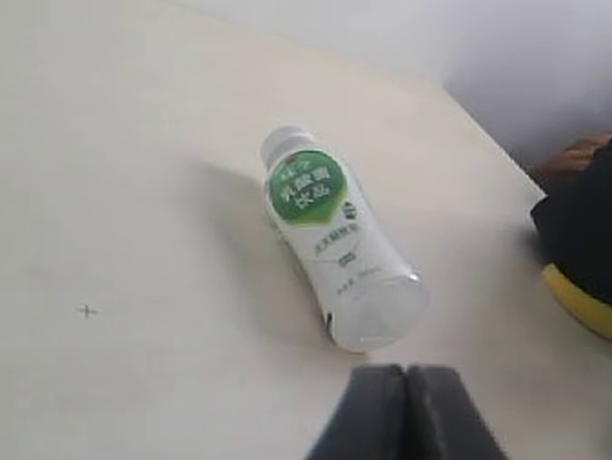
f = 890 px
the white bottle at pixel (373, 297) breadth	5.3 centimeters
